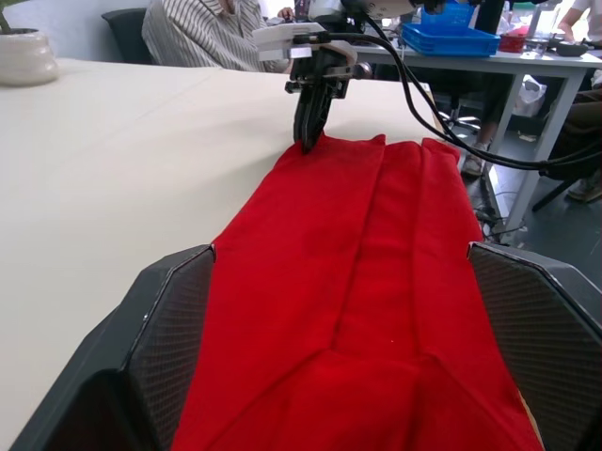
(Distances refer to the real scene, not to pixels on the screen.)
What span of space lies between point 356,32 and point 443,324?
32.2 centimetres

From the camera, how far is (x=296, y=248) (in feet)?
0.851

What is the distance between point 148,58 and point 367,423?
1.023 meters

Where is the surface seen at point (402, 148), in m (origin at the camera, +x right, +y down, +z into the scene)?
(0.108, -0.082, 0.398)

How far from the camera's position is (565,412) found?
0.065 m

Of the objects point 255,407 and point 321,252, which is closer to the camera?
point 255,407

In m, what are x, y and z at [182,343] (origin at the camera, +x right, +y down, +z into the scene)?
(-0.023, 0.023, 0.073)

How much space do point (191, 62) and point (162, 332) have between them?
3.389 feet

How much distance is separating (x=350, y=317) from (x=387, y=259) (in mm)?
58

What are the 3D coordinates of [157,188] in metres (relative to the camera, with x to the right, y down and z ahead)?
(-0.133, -0.034, 0.342)

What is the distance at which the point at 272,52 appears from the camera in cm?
35.4

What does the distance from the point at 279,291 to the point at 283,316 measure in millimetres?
20

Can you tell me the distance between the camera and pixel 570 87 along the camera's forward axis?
3.564ft

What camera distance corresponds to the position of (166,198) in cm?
32.7

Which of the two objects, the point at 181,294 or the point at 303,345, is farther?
the point at 303,345

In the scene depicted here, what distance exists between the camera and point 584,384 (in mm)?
61

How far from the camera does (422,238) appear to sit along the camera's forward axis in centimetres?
26.6

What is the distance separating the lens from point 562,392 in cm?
6.6

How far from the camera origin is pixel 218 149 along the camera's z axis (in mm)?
418

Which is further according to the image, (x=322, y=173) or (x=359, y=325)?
(x=322, y=173)

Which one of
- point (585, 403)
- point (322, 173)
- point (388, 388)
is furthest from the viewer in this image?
point (322, 173)

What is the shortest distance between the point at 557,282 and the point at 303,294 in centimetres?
16.0

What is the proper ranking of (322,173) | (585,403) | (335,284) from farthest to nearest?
(322,173) > (335,284) > (585,403)
